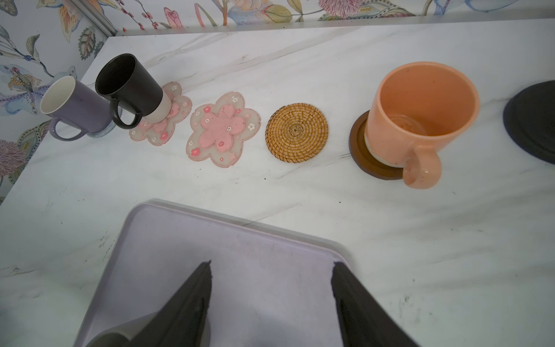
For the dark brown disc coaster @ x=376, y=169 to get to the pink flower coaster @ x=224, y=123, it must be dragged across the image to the left.
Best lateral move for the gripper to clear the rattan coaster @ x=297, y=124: left.
